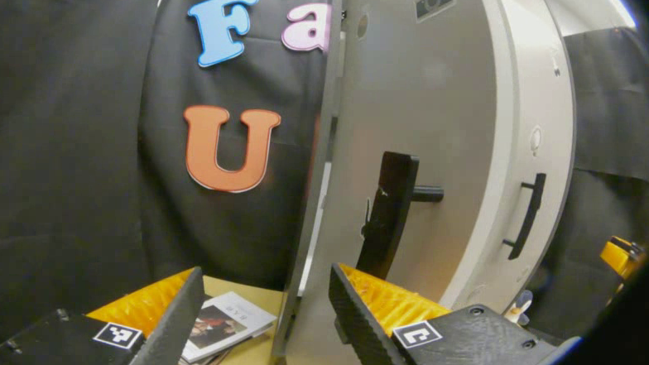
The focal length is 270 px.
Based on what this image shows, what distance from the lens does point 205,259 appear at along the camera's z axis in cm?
89.3

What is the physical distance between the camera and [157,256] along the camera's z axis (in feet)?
2.757

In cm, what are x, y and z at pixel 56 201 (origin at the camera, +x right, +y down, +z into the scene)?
(-68.1, 8.7, 42.1)

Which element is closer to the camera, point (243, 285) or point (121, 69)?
point (121, 69)

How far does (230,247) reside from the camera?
2.952 feet

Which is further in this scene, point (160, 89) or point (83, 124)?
point (160, 89)

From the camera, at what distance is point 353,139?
306mm

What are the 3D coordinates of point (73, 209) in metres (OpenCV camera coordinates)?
(-0.674, 0.115, 0.479)

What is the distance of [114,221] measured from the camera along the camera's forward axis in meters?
0.639

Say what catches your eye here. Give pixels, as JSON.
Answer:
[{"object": "black handle", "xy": [529, 217]}]

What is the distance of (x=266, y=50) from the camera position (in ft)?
2.498

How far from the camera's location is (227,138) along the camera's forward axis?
2.660ft

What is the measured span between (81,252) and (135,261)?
0.814ft

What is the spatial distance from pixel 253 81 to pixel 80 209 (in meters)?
0.718

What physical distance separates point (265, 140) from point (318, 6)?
586mm

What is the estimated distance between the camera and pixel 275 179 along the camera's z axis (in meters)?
0.871

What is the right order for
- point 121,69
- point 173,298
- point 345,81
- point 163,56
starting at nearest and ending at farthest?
point 173,298 → point 345,81 → point 121,69 → point 163,56

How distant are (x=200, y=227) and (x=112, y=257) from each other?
35.3cm
